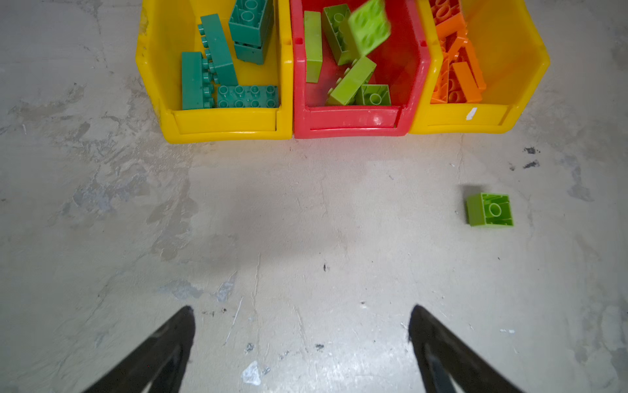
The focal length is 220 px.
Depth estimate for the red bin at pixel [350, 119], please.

Close to 21.5 cm.

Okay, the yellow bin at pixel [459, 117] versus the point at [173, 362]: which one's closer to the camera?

the point at [173, 362]

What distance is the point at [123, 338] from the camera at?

19.1 cm or so.

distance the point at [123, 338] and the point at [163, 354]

Around 17.9 cm.

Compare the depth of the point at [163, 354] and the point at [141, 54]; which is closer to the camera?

It looks like the point at [163, 354] is nearer.

